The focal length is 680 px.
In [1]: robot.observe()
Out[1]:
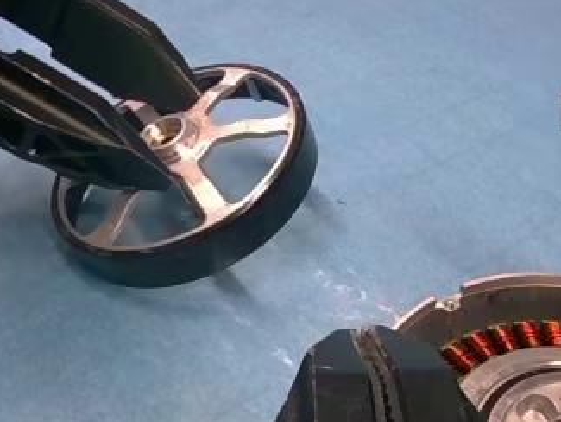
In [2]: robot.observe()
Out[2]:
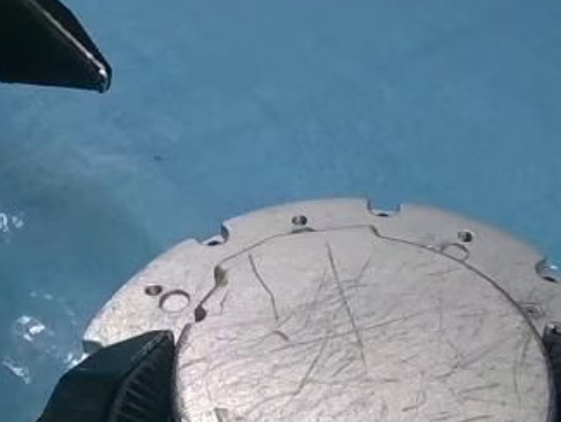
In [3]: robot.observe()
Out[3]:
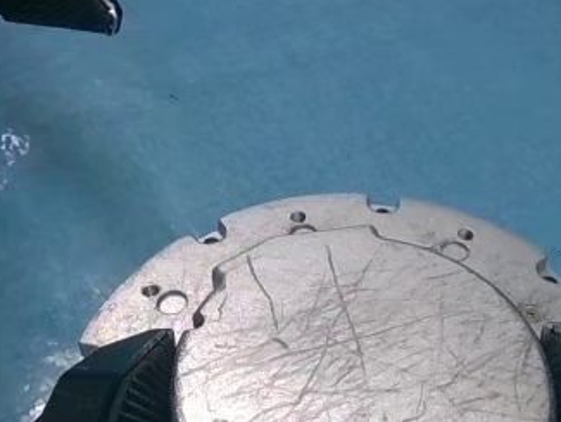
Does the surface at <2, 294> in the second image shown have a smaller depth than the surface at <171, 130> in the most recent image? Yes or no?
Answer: yes
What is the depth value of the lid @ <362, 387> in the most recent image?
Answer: 9.4 centimeters
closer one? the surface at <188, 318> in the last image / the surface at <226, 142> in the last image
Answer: the surface at <188, 318> in the last image
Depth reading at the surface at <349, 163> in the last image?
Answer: 24.4 centimeters
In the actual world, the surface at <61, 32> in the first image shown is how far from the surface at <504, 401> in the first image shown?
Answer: 17.6 centimeters
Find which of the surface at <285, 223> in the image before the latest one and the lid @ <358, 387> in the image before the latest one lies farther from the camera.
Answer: the surface at <285, 223> in the image before the latest one
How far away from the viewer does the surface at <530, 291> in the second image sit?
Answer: 11.3 centimeters
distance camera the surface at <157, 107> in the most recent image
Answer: 26.3 centimeters
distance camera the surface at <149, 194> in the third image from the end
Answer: 23.5 centimeters
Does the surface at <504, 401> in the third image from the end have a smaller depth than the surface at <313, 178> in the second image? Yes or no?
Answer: yes
